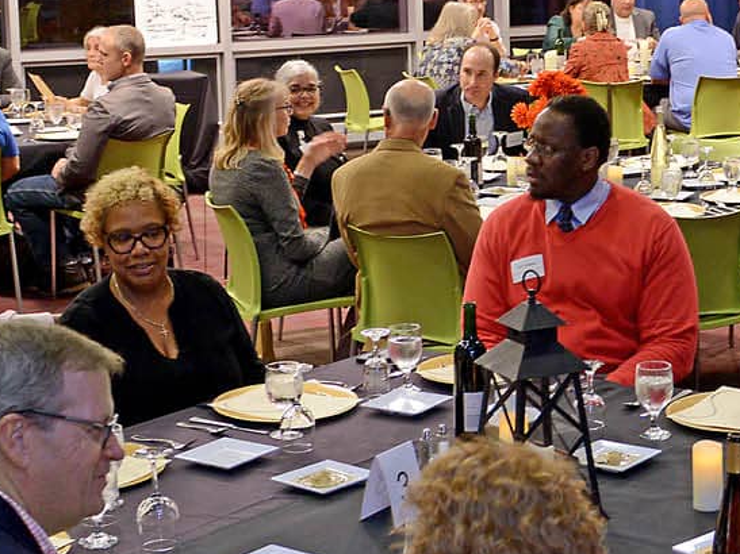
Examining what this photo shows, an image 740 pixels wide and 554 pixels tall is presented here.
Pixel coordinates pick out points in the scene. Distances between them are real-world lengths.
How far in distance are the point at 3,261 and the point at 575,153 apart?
479 centimetres

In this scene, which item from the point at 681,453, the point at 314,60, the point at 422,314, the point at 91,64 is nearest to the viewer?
the point at 681,453

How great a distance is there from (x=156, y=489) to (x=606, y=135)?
1785 millimetres

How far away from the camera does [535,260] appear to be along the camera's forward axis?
458cm

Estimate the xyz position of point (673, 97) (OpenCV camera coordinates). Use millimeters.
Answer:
(1717, -1021, 10597)

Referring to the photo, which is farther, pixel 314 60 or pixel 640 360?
pixel 314 60

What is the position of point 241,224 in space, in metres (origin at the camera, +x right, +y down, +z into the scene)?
(-0.40, -0.17, 6.09)

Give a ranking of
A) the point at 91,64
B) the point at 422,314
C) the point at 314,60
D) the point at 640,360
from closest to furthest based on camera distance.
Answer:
1. the point at 640,360
2. the point at 422,314
3. the point at 91,64
4. the point at 314,60

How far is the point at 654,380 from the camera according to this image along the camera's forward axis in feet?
11.3

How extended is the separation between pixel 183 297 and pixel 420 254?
1456 millimetres

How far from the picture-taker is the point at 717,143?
8798 mm

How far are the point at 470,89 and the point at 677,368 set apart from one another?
3822 mm

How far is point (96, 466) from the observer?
8.44 ft

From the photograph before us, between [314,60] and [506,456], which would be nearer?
[506,456]

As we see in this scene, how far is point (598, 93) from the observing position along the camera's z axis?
9.90 meters

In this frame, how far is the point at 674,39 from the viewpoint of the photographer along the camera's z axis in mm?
10509

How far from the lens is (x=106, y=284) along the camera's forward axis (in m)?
4.16

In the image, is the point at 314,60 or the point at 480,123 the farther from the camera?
the point at 314,60

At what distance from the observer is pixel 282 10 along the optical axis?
13.5 m

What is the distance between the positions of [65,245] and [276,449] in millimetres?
5254

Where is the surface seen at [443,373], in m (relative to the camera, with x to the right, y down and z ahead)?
(0.16, 0.21, 4.04)

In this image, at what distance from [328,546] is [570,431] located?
0.72 metres

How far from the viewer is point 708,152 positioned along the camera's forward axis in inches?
288
